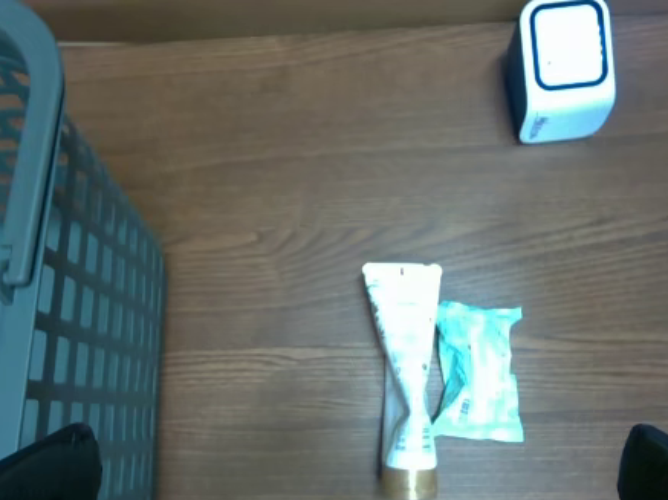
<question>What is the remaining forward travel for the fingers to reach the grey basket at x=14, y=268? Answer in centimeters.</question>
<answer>13.5 centimeters.</answer>
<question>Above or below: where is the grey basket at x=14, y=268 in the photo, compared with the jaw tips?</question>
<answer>Above.</answer>
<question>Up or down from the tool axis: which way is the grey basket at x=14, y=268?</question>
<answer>Down.</answer>
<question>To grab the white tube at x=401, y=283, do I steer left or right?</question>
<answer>Right.</answer>
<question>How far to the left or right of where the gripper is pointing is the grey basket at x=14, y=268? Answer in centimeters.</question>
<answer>15.5 centimeters left.</answer>
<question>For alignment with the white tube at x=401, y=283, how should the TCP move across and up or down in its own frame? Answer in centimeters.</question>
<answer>4.7 centimeters right, 14.1 centimeters down.</answer>
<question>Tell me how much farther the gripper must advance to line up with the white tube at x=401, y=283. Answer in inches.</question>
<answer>13.8 inches.</answer>
